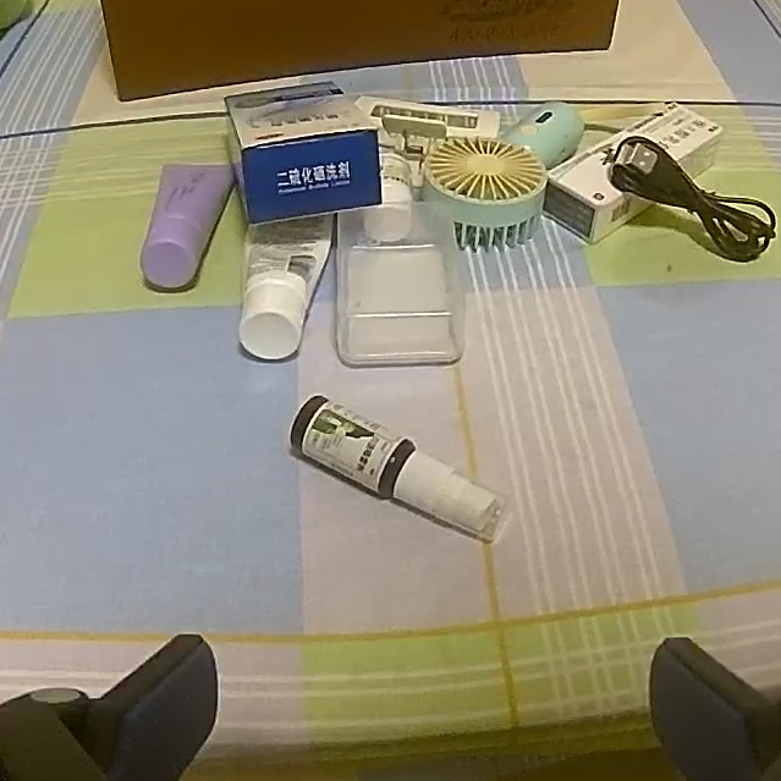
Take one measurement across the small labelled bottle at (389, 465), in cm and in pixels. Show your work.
True size ~ 9.0 cm
Edges: (295, 418), (501, 522)
Apparent size = sqrt((501 - 295)**2 + (522 - 418)**2) = 231 px
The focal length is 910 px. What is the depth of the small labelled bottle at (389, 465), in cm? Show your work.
Depth = focal length * true size / apparent size = 910 * 9.0 / 231 = 35.5 cm
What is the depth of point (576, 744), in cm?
31.6
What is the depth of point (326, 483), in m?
0.365
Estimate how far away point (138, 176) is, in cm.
49.3
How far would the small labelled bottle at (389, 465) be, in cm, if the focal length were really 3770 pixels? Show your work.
Depth = focal length * true size / apparent size = 3770 * 9.0 / 231 = 146.9 cm
